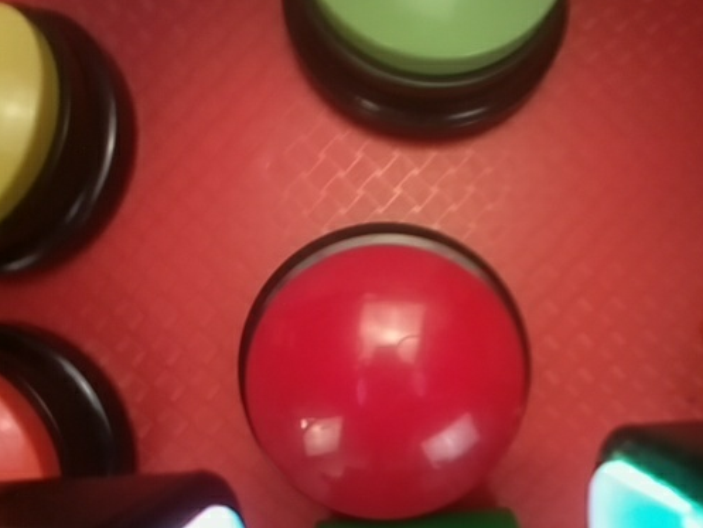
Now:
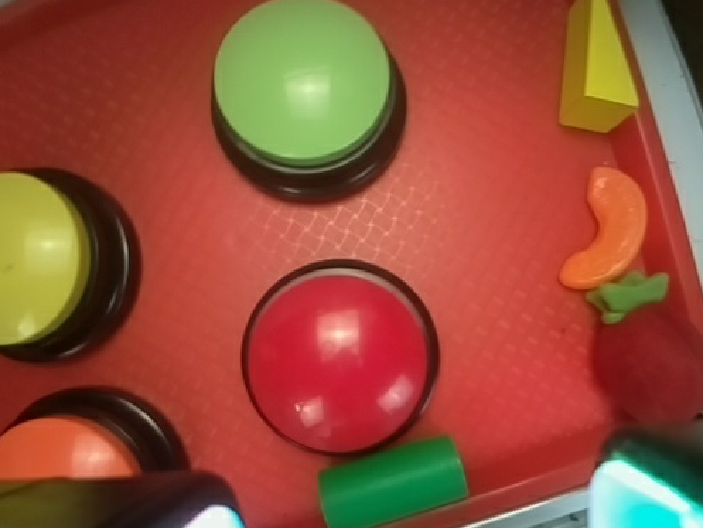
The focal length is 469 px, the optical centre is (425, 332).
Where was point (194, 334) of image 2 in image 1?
[183, 285]
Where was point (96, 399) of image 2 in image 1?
[23, 347]
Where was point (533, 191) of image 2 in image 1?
[701, 199]
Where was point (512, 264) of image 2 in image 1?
[650, 292]
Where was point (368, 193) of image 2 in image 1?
[478, 143]
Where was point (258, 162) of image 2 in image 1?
[334, 50]
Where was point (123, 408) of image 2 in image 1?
[57, 369]
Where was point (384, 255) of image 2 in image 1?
[478, 236]
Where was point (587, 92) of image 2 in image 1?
out of view
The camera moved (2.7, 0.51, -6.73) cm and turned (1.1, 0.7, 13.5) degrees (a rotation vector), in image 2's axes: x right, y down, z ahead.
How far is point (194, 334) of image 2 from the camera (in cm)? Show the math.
Match in image 1: (183, 285)
Lens distortion: small
Without the rotation = (183, 285) rotated by (-1.1, -0.7, -13.5) degrees = (173, 352)
Parallax in x = 173 − 194 = -21 px
Pixels from centre = 173 − 425 = -252 px
Depth = (focal length × move right − pixels from centre × move ahead) ÷ parallax = (469 × 2.7 − (-252) × (-6.73)) ÷ (-21) = (1266.3 − 1695.96) ÷ (-21) = -429.66 ÷ (-21) = 20.5 cm
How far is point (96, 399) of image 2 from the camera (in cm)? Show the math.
Match in image 1: (23, 347)
Lens distortion: too large to triangulate
Depth ≈ 19.2 cm
